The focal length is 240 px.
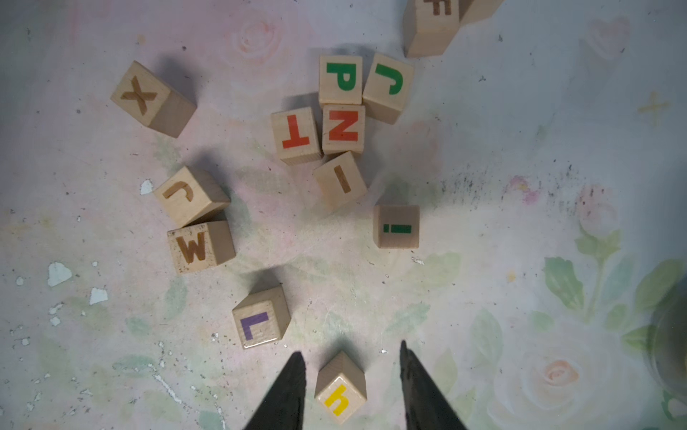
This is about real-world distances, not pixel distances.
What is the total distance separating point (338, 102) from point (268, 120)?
0.208 feet

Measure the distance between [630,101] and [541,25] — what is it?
0.096 metres

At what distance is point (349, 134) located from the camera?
16.9 centimetres

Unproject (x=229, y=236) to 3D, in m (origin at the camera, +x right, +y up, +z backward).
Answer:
(-0.095, -0.011, -0.197)

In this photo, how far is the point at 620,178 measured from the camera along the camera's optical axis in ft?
0.671

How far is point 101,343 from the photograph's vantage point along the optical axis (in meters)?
0.205

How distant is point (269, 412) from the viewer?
6.5 cm

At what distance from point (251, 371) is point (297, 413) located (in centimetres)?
15.4

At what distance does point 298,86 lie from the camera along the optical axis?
0.194 metres

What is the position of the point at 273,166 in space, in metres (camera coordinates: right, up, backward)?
(-0.060, 0.042, -0.198)

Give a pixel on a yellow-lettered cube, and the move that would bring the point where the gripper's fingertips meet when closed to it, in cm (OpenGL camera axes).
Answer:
[340,390], offset (-0.5, -6.7, -8.6)

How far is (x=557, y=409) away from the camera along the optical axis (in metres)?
0.218

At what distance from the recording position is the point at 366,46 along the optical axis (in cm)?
19.3

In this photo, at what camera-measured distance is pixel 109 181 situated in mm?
197

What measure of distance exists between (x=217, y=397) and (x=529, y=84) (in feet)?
1.185
